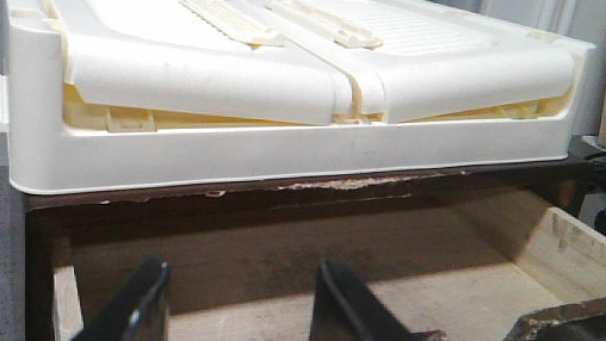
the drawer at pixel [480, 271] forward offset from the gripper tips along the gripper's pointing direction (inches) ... 9.5
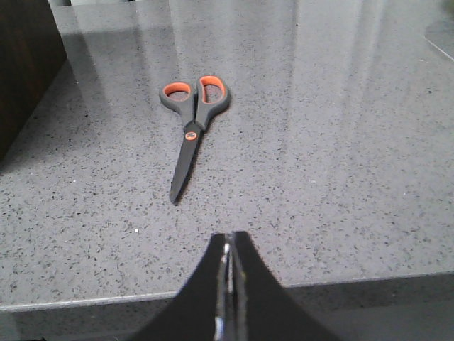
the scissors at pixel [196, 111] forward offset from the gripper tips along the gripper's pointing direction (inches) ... 10.4
